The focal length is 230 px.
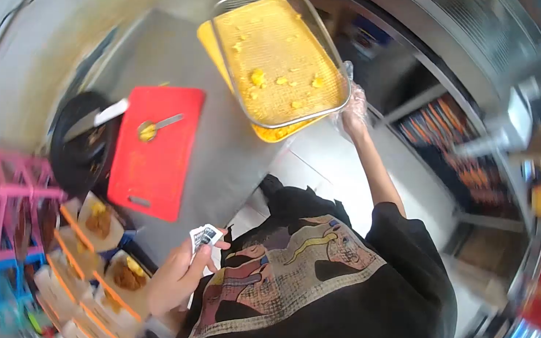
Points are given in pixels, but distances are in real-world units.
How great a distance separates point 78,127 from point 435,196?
1914 millimetres

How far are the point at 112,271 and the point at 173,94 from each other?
0.526 meters

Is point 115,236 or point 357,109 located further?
point 115,236

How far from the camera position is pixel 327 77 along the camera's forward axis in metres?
0.438

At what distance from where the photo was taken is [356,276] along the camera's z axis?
214 mm

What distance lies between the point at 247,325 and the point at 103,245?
54.3 cm

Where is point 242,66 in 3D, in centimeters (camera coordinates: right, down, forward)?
(-5.2, -20.0, 40.6)

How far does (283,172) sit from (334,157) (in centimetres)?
42.5

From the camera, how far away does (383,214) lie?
0.352 m

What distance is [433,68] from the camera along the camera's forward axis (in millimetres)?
577

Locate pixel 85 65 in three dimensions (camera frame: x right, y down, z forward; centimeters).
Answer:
(-59.0, -34.1, 48.8)

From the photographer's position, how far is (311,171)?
129.4 centimetres

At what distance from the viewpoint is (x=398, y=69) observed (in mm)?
1087

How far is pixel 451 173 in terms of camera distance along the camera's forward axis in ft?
3.643

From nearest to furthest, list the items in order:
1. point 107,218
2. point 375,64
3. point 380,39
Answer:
point 107,218 → point 380,39 → point 375,64

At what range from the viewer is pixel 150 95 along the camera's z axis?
540 mm

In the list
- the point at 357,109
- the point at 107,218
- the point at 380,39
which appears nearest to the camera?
the point at 357,109

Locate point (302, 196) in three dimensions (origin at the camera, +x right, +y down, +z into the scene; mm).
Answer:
(114, 99, 800)

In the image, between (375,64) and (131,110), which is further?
(375,64)

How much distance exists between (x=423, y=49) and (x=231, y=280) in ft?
2.815

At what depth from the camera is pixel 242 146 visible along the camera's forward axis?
21.56 inches

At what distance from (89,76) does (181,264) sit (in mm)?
709
